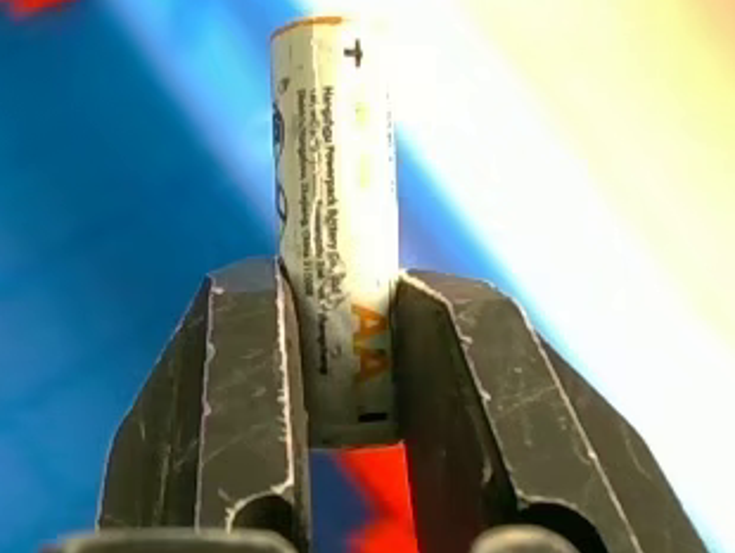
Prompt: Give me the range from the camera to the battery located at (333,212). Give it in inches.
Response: 4.0 inches

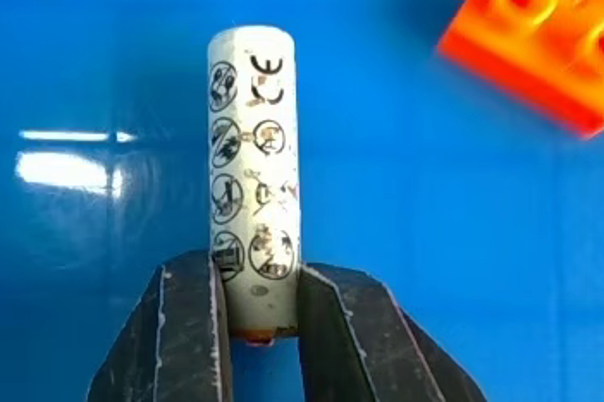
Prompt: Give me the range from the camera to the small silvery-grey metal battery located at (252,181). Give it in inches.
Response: 4.3 inches

